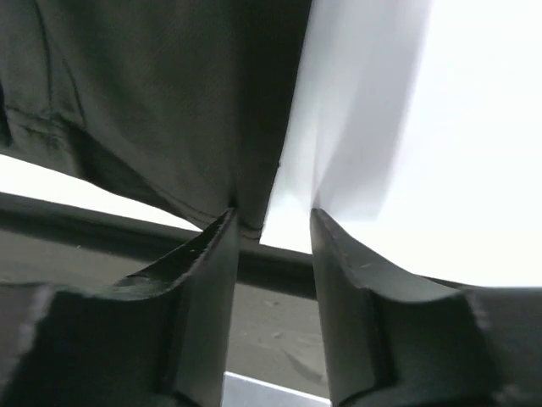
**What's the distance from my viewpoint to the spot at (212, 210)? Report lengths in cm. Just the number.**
17.3

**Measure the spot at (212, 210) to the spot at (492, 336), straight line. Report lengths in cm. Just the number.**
15.1

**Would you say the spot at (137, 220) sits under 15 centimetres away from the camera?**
No

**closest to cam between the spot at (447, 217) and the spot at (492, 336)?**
spot at (492, 336)

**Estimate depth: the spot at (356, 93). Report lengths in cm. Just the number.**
12.3

